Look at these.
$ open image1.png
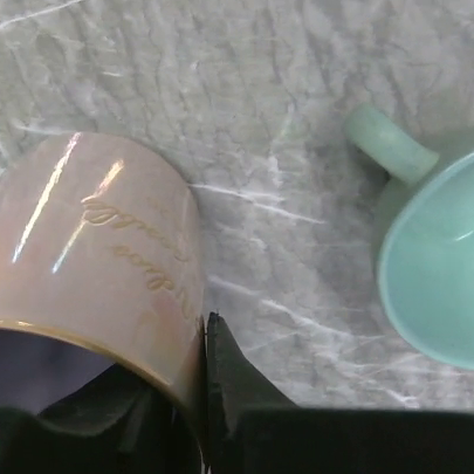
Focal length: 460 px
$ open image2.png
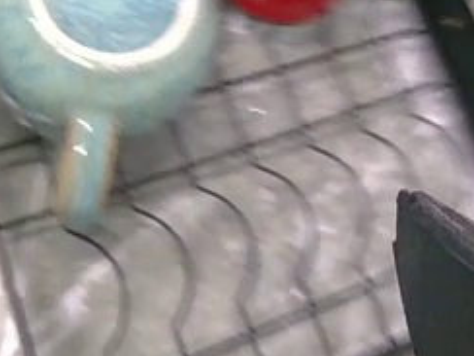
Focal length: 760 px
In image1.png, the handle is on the right.
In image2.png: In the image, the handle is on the left.
